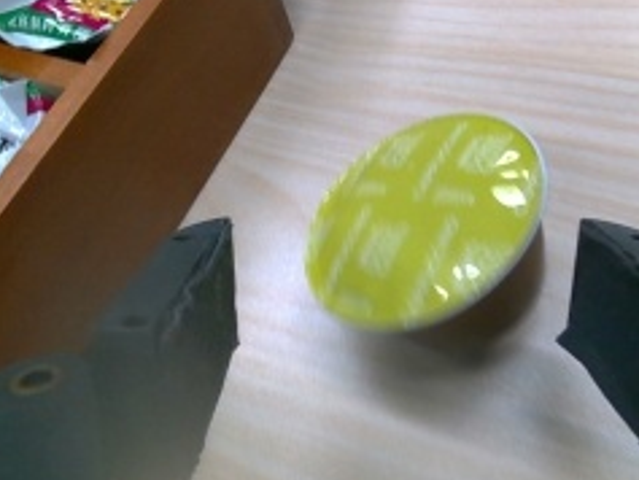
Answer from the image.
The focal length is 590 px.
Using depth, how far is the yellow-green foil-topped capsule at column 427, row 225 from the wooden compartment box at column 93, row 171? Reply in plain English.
3.1 inches
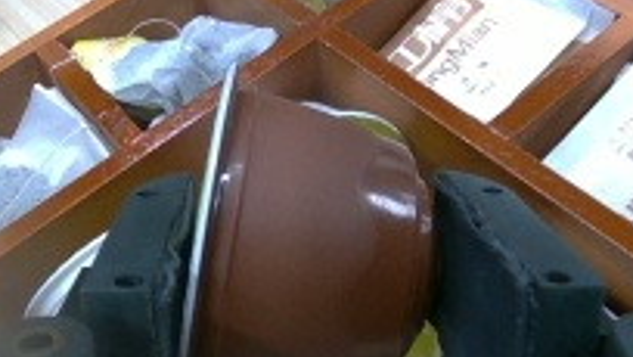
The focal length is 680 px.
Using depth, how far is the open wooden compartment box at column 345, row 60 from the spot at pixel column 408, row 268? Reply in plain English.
4.5 inches
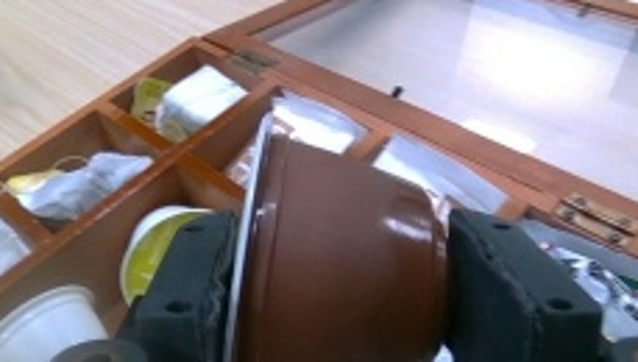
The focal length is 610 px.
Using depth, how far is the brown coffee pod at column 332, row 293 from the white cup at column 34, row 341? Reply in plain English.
6.5 inches
